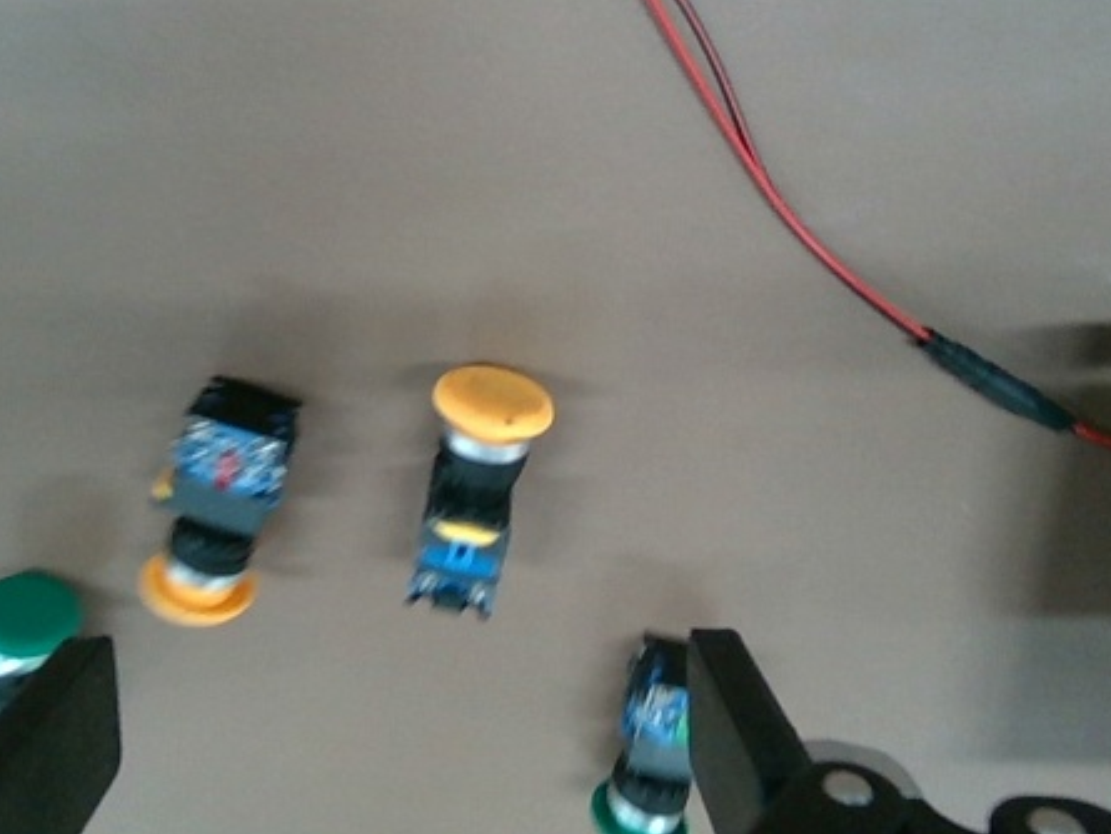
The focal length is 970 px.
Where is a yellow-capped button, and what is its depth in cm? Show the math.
Pixel: (493, 403)
Opposite edges: (433, 404), (553, 404)
Apparent span = 553 - 433 = 120 px
True span ≈ 3.8 cm
Depth = focal length · true span / apparent span = 970 · 3.8 / 120 = 30.7 cm
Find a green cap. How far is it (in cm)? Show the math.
Pixel: (21, 615)
Opposite edges: (22, 573), (22, 657)
Apparent span = 657 - 573 = 84 px
True span ≈ 3.1 cm
Depth = focal length · true span / apparent span = 970 · 3.1 / 84 = 35.8 cm
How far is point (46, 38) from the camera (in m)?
0.291
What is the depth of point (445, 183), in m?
0.303
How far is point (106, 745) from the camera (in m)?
0.145
